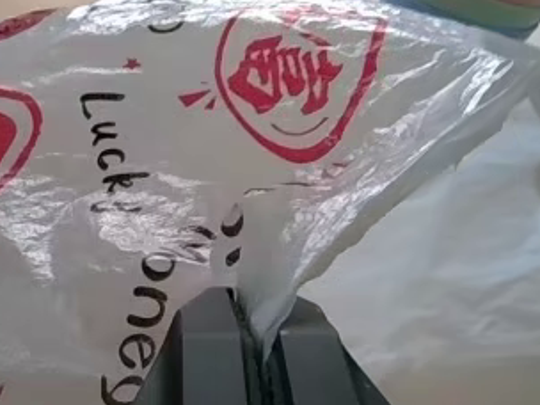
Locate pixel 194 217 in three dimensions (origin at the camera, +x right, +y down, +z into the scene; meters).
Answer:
(-0.013, 0.003, 0.120)

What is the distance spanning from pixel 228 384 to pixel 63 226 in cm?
6.1

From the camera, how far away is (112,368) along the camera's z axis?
0.103 meters

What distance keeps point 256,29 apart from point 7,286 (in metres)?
0.072

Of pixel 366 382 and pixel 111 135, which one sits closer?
pixel 366 382

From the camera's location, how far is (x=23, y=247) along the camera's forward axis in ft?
0.384

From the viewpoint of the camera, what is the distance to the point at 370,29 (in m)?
0.145

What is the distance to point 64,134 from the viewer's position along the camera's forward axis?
5.26 inches

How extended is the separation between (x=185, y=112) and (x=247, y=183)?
2.0 centimetres

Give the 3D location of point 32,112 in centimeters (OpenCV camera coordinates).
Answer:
(-4.7, -1.8, 13.7)

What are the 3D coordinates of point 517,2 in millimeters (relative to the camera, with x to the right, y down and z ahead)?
(163, -132, 505)

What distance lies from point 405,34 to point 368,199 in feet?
0.166

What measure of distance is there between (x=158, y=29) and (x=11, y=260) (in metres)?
0.058

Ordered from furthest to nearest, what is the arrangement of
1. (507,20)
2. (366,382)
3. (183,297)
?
(507,20)
(183,297)
(366,382)

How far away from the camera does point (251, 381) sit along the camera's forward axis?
73 millimetres

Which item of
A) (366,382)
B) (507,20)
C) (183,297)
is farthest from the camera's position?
(507,20)

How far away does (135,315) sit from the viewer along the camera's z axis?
107mm

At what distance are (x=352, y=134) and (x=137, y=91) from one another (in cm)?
4.2

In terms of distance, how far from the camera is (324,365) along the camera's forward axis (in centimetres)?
7.5

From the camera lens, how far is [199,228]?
118 millimetres

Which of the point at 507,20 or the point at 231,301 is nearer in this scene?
the point at 231,301

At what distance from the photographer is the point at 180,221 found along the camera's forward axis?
0.392ft
